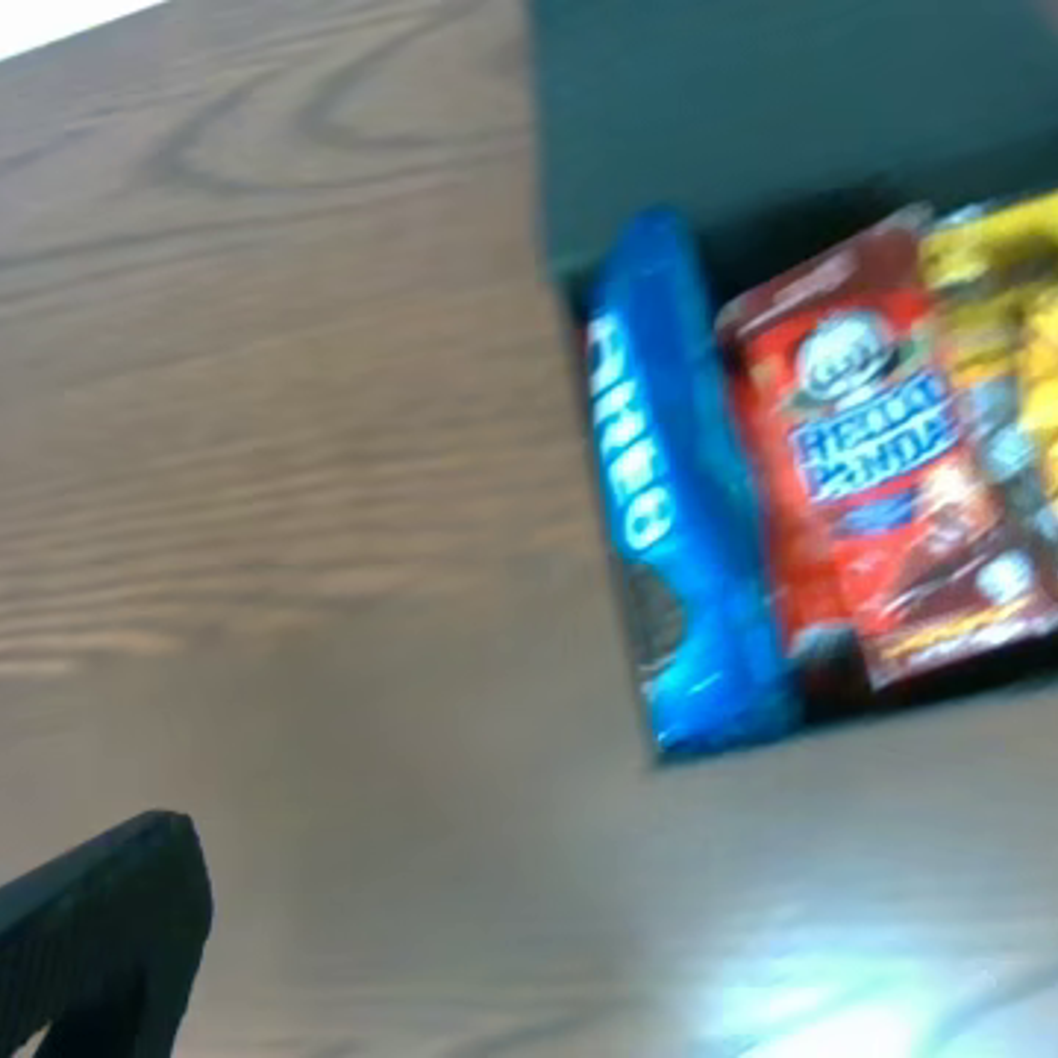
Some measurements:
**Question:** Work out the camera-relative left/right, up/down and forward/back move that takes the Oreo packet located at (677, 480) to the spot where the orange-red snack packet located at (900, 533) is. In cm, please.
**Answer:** 7.3 centimetres to the right, 1.7 centimetres down, 0.2 centimetres forward

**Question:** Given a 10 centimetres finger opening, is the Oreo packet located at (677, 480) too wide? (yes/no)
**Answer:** no

